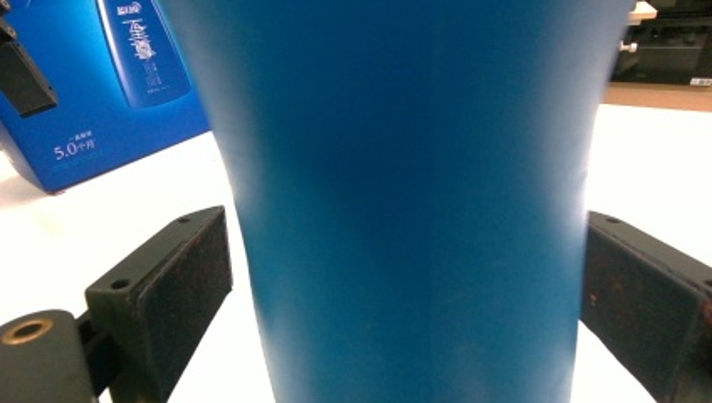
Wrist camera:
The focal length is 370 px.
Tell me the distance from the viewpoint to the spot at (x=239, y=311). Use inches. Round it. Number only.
7
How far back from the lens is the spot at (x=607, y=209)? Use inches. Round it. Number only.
9
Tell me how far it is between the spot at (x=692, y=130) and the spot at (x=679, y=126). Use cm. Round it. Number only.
1
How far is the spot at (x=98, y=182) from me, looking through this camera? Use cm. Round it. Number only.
33
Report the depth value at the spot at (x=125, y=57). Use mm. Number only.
336
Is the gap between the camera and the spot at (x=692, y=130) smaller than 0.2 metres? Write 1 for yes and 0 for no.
0
